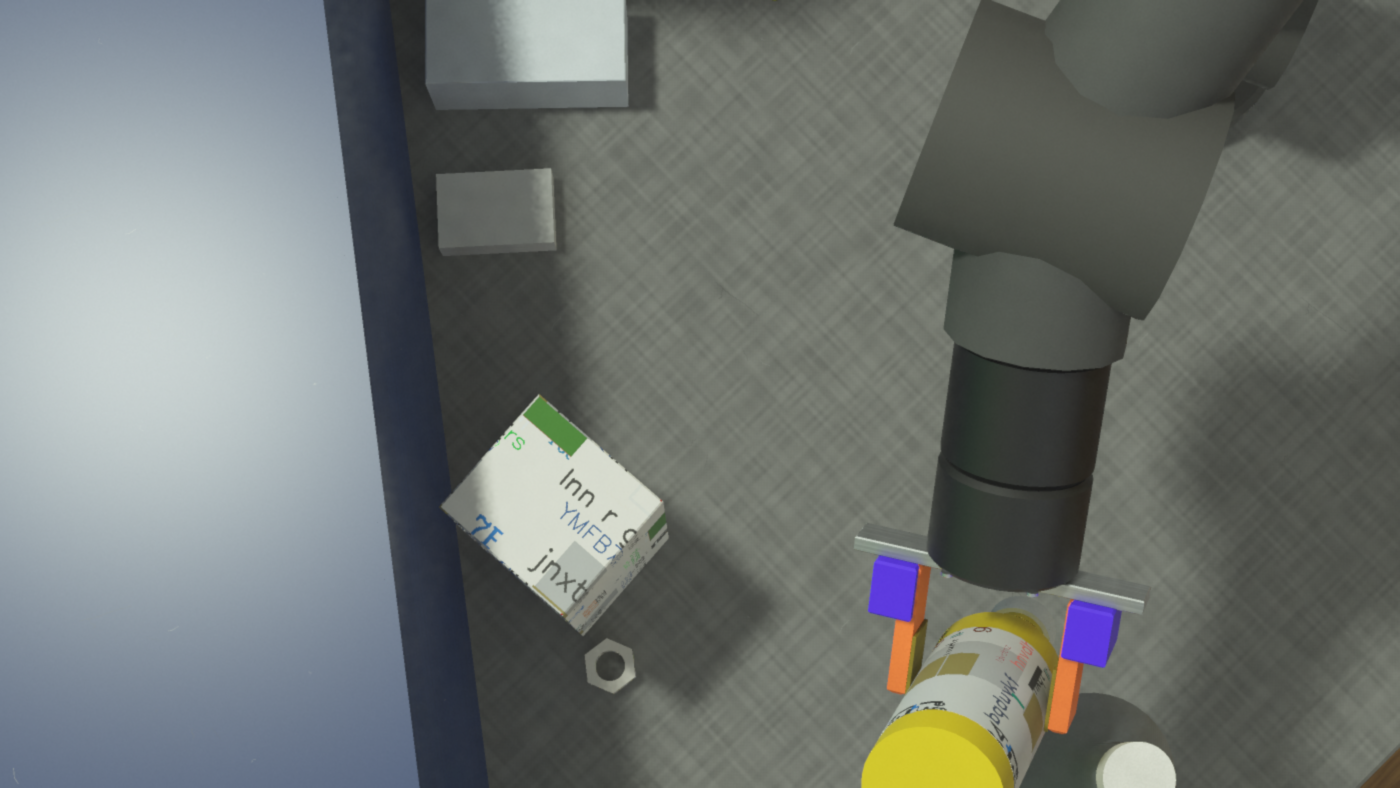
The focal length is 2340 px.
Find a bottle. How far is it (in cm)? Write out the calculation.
Location: (972, 705)
Endpoints: (917, 675), (1037, 746)
Size in the image = sqrt((1037 - 917)^2 + (746 - 675)^2) = 139 px
Actual size ≈ 5.4 cm
Distance from the camera = focal length * actual size / size in the image = 2340 * 5.4 / 139 = 90.9 cm
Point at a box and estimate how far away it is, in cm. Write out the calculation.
Location: (559, 514)
Endpoints: (511, 571), (611, 457)
Size in the image = sqrt((611 - 511)^2 + (571 - 457)^2) = 152 px
Actual size ≈ 7.1 cm
Distance from the camera = focal length * actual size / size in the image = 2340 * 7.1 / 152 = 109.3 cm
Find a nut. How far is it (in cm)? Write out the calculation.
Location: (601, 650)
Endpoints: (607, 639), (613, 693)
Size in the image = sqrt((613 - 607)^2 + (693 - 639)^2) = 54 px
Actual size ≈ 2.9 cm
Distance from the camera = focal length * actual size / size in the image = 2340 * 2.9 / 54 = 125.7 cm
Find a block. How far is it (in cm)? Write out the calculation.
Location: (526, 53)
Endpoints: (425, 54), (627, 54)
Size in the image = 627 - 425 = 202 px
Actual size ≈ 10.9 cm
Distance from the camera = focal length * actual size / size in the image = 2340 * 10.9 / 202 = 126.3 cm
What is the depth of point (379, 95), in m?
1.19
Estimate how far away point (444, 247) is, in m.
1.28
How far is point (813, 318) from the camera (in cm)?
129.7
